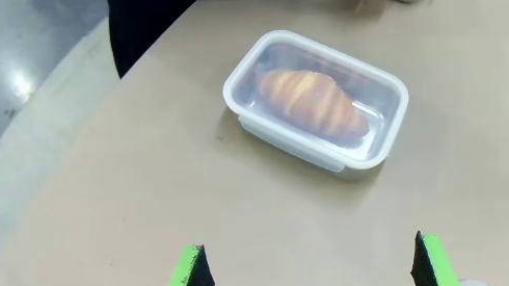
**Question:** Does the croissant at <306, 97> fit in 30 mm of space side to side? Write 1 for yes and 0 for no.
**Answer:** 0

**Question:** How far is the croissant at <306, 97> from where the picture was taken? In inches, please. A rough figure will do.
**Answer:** Maybe 17 in.

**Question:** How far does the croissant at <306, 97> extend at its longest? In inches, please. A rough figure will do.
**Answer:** My estimate is 6 in.

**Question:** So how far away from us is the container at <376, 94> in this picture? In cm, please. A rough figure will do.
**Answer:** Approximately 45 cm.

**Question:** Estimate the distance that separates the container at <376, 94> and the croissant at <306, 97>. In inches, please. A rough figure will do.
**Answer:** Around 3 in.

